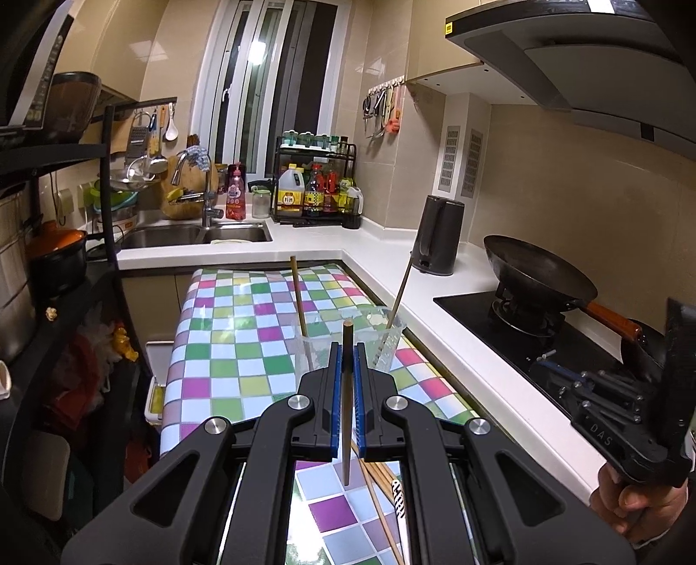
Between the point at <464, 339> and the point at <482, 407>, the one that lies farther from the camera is the point at <464, 339>.
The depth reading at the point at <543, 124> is 659mm.
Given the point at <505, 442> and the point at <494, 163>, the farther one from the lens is the point at <494, 163>.
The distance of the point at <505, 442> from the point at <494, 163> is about 1180mm.
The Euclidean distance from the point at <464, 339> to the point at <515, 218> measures 656mm.
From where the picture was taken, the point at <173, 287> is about 765mm away.
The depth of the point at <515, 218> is 875mm.
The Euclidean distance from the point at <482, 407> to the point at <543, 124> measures 979mm.
